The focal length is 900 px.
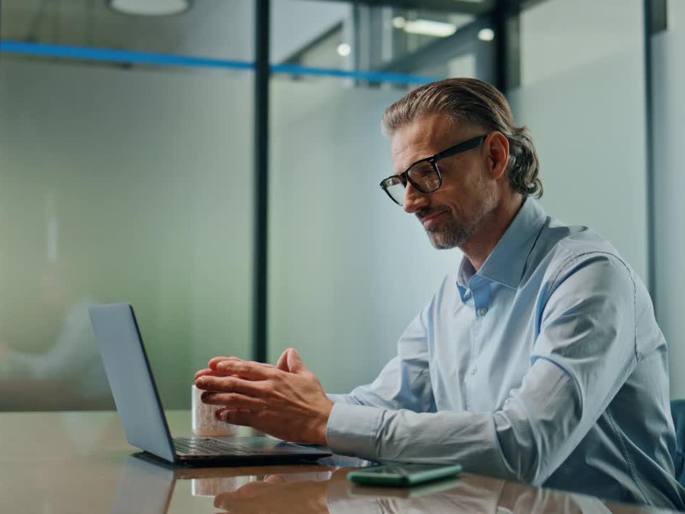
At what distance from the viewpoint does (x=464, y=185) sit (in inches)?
66.3

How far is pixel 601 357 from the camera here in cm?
131

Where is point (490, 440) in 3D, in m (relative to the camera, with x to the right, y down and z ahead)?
(0.20, 0.25, 1.22)

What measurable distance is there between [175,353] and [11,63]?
1514 mm

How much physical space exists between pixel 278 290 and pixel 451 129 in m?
2.78

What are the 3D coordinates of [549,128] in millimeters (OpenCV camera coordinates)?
(1042, -644, 4493)

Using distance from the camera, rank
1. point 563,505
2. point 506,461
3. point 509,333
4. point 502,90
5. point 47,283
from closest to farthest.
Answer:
point 563,505, point 506,461, point 509,333, point 47,283, point 502,90

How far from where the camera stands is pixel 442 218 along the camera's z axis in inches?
67.1

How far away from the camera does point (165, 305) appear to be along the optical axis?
4.21 metres

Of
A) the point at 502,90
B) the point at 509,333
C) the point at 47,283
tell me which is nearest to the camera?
the point at 509,333

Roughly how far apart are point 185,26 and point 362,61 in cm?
88

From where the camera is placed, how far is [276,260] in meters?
4.37

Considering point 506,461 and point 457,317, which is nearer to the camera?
point 506,461

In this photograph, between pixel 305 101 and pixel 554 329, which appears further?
pixel 305 101

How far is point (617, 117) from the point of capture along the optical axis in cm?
416

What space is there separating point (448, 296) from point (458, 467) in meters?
0.74

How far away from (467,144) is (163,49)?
9.52ft

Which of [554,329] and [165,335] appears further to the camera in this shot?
[165,335]

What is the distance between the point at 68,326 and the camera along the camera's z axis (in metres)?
4.06

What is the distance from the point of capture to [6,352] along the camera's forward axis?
4002mm

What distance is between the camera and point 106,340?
1389 mm

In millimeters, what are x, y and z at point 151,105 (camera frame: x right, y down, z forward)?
(-895, -711, 4221)

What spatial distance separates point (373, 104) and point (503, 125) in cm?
285
